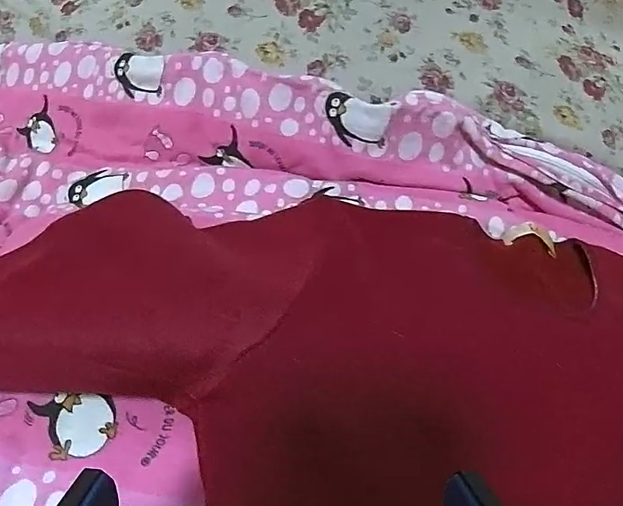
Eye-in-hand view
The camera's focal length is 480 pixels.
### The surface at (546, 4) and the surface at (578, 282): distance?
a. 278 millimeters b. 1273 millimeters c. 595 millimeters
a. 278 millimeters

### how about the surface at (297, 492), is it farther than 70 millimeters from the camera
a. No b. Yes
b. Yes

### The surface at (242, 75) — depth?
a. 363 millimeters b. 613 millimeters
a. 363 millimeters

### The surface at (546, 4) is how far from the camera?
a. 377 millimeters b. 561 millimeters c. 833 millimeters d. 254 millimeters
a. 377 millimeters

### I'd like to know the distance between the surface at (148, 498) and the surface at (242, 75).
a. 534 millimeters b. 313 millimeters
b. 313 millimeters

